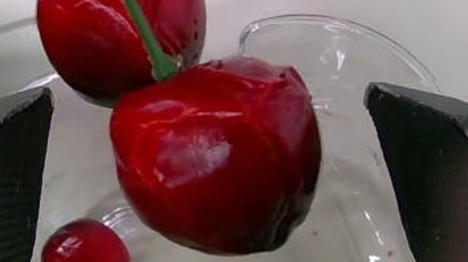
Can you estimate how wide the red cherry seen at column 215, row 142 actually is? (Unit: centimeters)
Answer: 3.0 centimeters
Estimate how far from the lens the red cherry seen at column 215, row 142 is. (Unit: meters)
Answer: 0.069 meters
